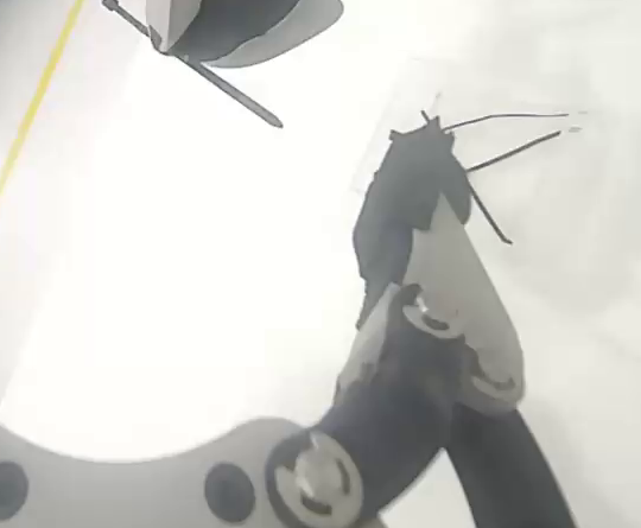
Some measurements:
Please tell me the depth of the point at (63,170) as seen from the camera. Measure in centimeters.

177 centimeters

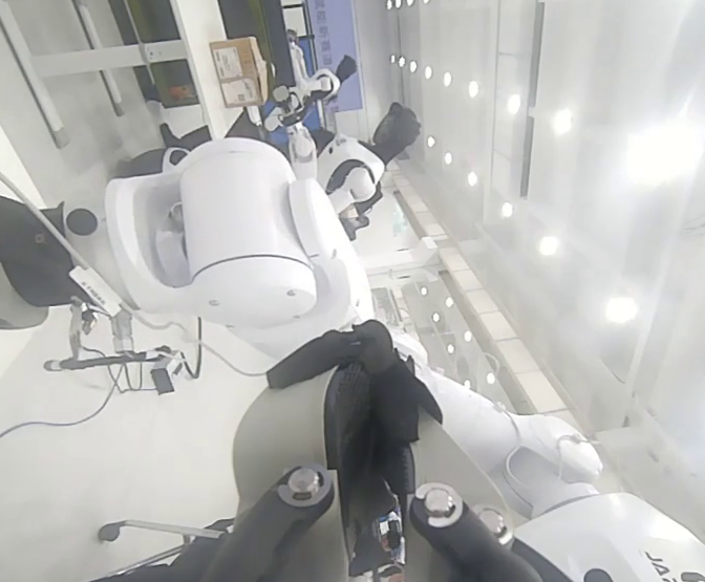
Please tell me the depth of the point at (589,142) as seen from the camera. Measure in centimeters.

498 centimeters

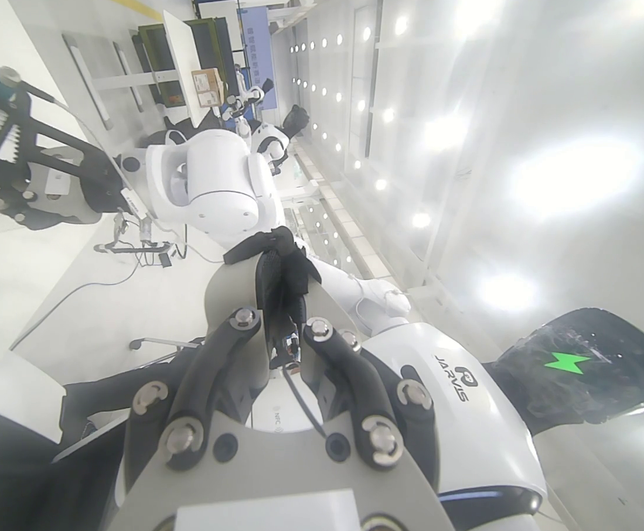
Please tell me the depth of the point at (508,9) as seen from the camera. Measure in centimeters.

324 centimeters

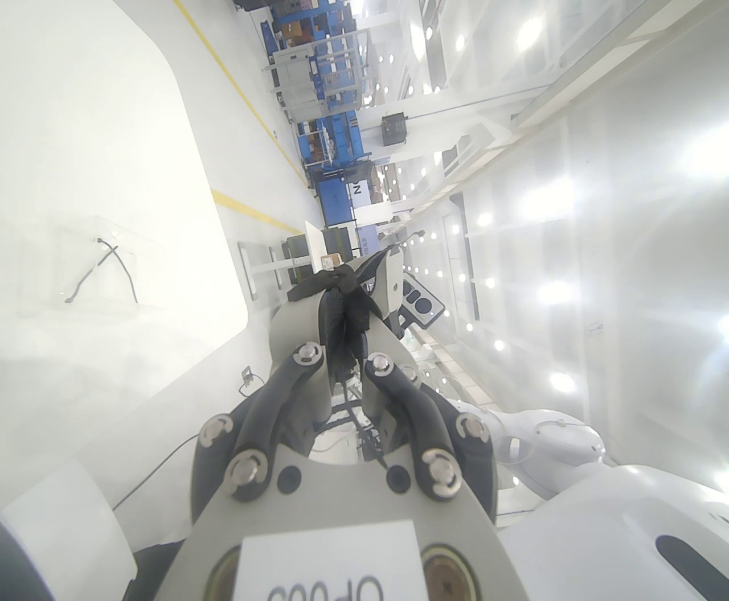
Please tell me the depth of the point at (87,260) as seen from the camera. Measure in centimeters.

29 centimeters

